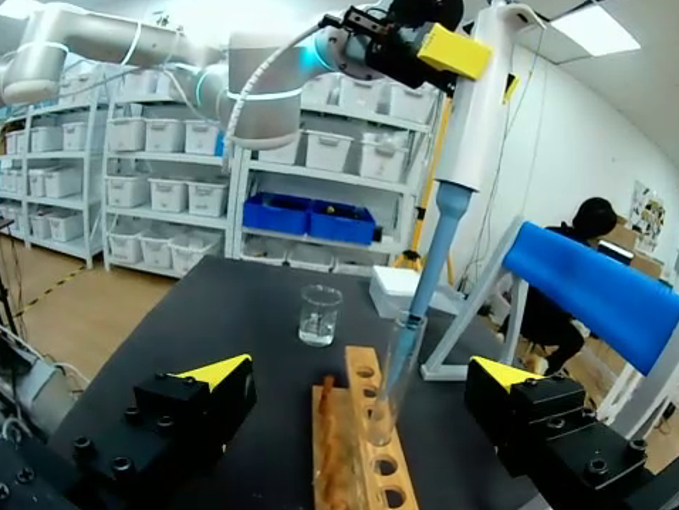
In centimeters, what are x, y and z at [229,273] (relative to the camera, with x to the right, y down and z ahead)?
(-26.1, 4.3, 67.6)

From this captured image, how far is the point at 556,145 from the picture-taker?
90.62 inches

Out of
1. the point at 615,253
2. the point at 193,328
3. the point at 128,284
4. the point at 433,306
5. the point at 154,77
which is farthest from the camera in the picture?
the point at 128,284

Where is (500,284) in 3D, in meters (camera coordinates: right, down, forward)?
(1.609, 0.300, 2.691)

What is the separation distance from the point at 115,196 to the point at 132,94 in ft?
2.50

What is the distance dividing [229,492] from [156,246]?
206.5 cm

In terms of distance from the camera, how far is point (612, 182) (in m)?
2.42

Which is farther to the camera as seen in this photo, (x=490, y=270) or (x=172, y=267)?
(x=172, y=267)

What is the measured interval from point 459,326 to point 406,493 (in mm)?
276

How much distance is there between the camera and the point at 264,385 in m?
0.37

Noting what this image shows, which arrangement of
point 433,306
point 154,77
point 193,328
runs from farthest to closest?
point 154,77 → point 433,306 → point 193,328

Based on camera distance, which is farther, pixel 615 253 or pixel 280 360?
pixel 615 253

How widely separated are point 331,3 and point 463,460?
283.8 centimetres

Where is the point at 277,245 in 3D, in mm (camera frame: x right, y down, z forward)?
(-463, -75, 2218)

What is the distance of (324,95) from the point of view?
1742mm

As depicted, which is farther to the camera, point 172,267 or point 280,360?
point 172,267

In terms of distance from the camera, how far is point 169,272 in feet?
6.42

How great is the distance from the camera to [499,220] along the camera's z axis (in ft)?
8.25

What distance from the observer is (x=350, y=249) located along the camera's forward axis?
2.37 metres

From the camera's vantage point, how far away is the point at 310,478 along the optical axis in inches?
9.56

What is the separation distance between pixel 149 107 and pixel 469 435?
2859mm

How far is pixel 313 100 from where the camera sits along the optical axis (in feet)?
5.71

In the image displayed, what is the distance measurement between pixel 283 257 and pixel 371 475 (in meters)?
2.07
